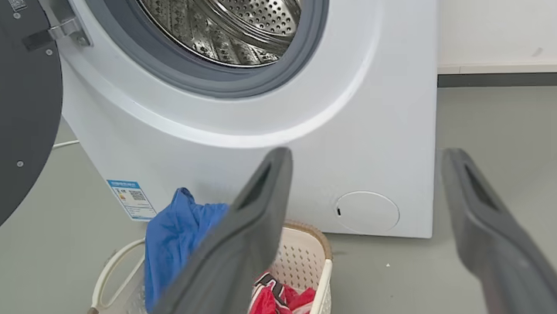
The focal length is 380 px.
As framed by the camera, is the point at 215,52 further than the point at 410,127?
Yes

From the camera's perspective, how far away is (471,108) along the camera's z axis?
95.4cm

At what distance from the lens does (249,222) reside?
9.0cm

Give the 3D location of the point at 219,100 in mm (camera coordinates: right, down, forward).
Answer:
(-89, -87, 608)

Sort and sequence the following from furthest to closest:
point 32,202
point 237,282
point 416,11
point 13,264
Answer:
point 32,202, point 13,264, point 416,11, point 237,282

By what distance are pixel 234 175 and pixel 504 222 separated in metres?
0.615

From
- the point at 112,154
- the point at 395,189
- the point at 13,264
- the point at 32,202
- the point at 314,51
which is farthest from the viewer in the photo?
the point at 32,202

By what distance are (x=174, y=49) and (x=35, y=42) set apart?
173 millimetres

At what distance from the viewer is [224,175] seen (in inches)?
26.98

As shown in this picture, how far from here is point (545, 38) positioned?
34.82 inches

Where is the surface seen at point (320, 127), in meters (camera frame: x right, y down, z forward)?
(0.059, -0.043, 0.556)

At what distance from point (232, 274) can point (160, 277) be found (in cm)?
56.8

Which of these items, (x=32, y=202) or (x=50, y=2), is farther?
(x=32, y=202)

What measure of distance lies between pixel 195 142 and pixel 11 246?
1.900ft

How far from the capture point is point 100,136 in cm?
72.0

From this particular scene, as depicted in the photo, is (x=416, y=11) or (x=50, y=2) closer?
(x=416, y=11)

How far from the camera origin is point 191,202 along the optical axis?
685mm

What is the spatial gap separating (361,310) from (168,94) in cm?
45.8

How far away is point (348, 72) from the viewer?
0.502m

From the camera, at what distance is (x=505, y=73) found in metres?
0.971

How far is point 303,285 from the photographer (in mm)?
645

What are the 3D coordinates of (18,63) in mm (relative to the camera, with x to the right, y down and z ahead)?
(-322, -118, 542)

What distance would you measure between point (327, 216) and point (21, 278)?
2.059ft
